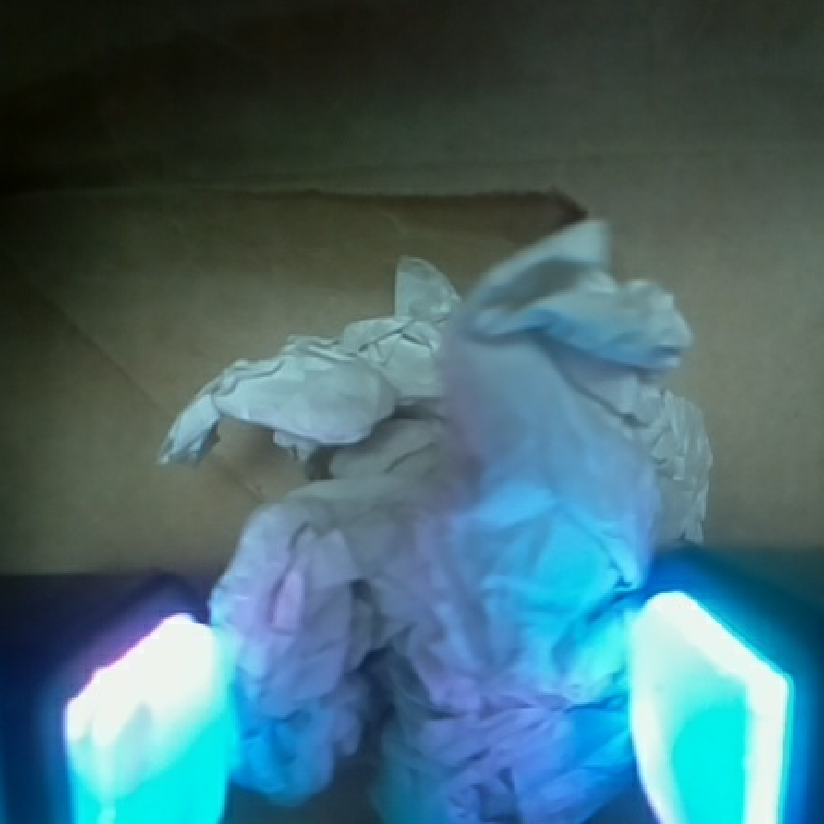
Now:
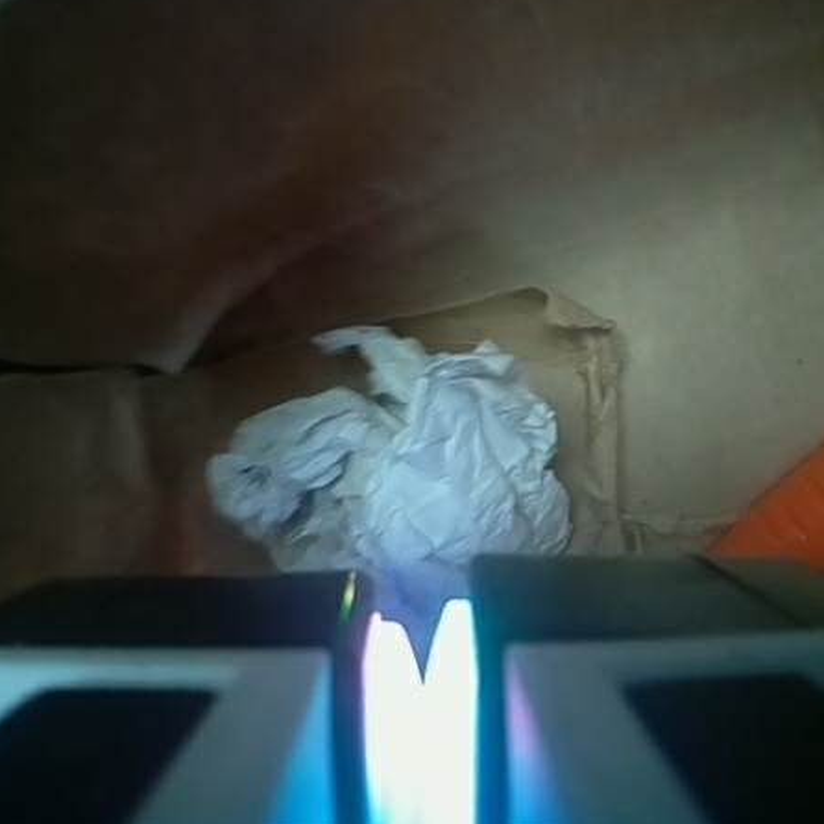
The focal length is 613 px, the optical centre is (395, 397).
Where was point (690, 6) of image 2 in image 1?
out of view
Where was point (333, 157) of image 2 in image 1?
out of view
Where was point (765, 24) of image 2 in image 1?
out of view
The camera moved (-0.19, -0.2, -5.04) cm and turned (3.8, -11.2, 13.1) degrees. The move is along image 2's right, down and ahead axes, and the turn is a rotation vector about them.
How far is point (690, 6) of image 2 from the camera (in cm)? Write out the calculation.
Match in image 1: out of view, so can't triangulate
Depth ≈ 9.6 cm
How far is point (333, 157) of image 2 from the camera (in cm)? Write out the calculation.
Match in image 1: out of view, so can't triangulate
Depth ≈ 10.9 cm
